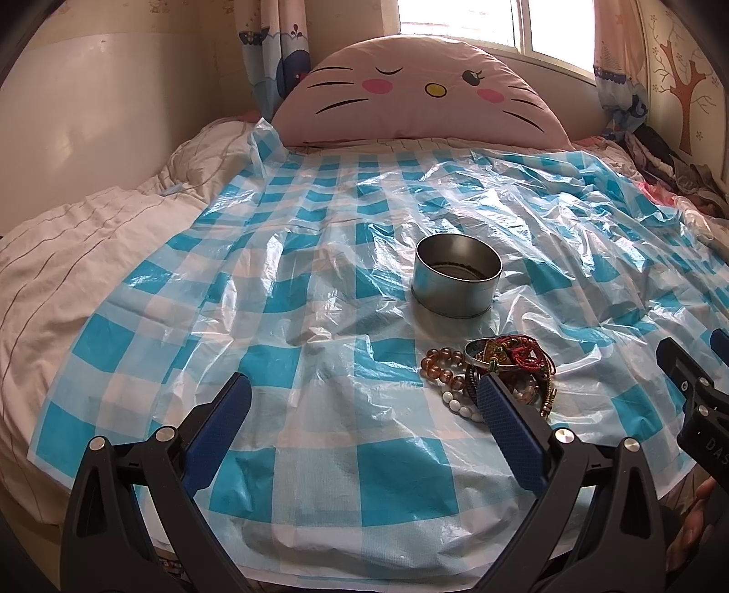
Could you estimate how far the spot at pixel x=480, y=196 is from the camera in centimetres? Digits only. 49.6
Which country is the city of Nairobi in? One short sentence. Nairobi is in Kenya.
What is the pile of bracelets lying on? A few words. a blue-and-white checked plastic sheet
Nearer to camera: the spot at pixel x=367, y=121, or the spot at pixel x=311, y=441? spot at pixel x=311, y=441
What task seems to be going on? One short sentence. A robot seems to be about to pick up the beaded bracelets, perhaps to put them in the round metal container.
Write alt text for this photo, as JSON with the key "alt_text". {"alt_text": "Black gripper fingers over a bed covered with a checked plastic sheet, with a round metal container and a pile of bracelets on it"}
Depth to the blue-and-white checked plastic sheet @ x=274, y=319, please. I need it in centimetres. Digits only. 29.9
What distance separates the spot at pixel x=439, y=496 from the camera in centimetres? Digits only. 12.8
